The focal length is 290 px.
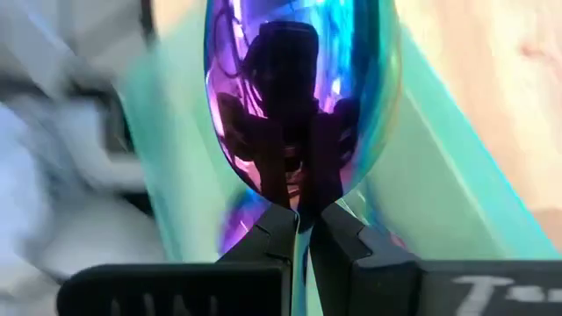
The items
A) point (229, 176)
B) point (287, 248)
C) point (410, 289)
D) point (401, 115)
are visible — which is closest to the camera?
point (410, 289)

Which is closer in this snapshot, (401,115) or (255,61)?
(255,61)

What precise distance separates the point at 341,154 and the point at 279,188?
2.0cm

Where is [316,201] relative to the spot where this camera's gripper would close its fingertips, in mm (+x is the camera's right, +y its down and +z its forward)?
(0, -6, -25)

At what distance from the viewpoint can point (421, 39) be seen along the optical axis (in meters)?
0.190

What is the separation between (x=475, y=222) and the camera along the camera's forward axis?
168mm

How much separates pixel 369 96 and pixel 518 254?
15.3 centimetres

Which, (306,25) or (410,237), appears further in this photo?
(410,237)

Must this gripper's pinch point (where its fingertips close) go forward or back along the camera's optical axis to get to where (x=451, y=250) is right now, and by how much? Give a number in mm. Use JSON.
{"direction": "forward", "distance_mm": 64}

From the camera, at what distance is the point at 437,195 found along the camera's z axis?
179mm

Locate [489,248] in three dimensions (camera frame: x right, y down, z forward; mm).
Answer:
(121, 53, 164)

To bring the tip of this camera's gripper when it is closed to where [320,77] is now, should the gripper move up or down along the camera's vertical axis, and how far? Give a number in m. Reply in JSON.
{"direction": "up", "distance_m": 0.038}

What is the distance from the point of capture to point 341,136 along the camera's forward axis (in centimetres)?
7.8

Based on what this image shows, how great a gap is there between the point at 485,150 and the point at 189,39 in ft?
0.882

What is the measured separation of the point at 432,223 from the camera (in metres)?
0.179

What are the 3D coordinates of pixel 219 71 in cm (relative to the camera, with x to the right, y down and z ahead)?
(-1.6, -2.2, 7.6)

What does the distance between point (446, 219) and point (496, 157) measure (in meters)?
0.046

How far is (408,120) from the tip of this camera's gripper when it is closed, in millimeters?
118

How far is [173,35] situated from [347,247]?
30.4 centimetres

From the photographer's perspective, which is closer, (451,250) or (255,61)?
(255,61)

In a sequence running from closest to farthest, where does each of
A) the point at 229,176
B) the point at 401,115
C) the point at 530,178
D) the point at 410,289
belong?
1. the point at 410,289
2. the point at 530,178
3. the point at 401,115
4. the point at 229,176

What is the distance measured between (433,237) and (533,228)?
0.050m

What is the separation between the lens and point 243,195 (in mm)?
232

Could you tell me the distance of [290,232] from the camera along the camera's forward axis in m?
0.072

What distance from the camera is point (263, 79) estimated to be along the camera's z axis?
72mm

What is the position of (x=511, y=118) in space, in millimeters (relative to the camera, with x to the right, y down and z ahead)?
(134, -22, 164)

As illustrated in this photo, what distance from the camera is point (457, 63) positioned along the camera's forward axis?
17.9cm
